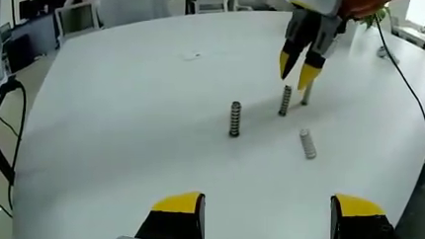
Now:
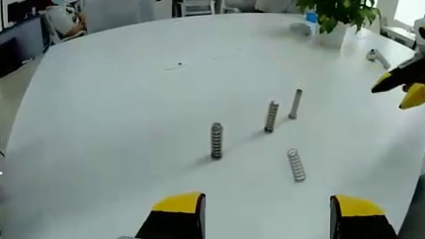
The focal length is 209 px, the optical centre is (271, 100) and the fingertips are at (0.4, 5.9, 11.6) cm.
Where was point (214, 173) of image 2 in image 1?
[231, 151]
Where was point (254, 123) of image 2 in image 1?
[268, 107]
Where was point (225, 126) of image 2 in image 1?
[243, 106]
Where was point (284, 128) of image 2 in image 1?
[296, 113]
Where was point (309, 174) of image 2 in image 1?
[320, 151]
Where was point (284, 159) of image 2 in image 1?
[296, 139]
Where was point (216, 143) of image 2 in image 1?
[235, 121]
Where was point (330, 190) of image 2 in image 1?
[339, 172]
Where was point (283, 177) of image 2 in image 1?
[295, 156]
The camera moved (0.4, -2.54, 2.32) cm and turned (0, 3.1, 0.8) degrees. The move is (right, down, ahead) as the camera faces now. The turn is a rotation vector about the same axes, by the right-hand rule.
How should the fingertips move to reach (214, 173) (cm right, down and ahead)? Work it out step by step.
In image 1: (231, 151)
Lens distortion: too large to triangulate
Depth by eye ≈ 26.0 cm
Right of the camera ≈ -7.5 cm
Down from the camera ≈ 9.7 cm
From the fingertips = (right, down, depth) - fingertips = (-7.5, 9.7, 26.0) - (0.4, 5.9, 11.6) = (-7.9, 3.8, 14.4) cm
Is that point where the fingertips would close? no
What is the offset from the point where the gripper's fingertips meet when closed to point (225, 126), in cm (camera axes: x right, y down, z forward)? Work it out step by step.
In image 1: (243, 106)
Lens distortion: too large to triangulate
Depth by eye ≈ 34.3 cm
Right of the camera = (x - centre x) · depth / focal length = (225 - 271) · 34.3 / 209 = -7.5 cm
Down from the camera = (y - centre y) · depth / focal length = (126 - 100) · 34.3 / 209 = 4.3 cm
From the fingertips = (right, down, depth) - fingertips = (-7.5, 4.3, 34.3) - (0.4, 5.9, 11.6) = (-7.9, -1.6, 22.7) cm
Is that point where the fingertips would close? no
